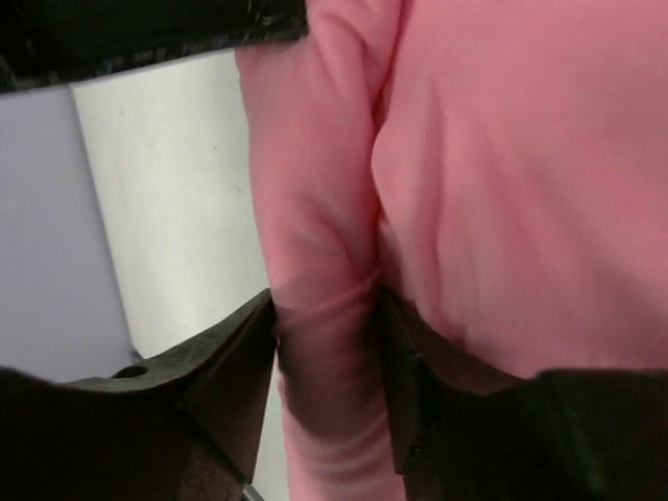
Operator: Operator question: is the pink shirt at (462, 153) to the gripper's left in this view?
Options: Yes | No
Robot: No
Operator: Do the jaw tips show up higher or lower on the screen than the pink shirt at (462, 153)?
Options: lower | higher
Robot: lower
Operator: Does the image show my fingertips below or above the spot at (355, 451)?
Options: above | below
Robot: above
